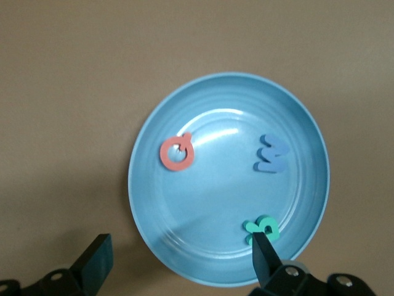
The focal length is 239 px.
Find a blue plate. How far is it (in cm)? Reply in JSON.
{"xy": [222, 191], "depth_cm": 23.7}
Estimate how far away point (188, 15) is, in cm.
23.6
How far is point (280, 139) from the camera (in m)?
0.249
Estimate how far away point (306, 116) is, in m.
0.235
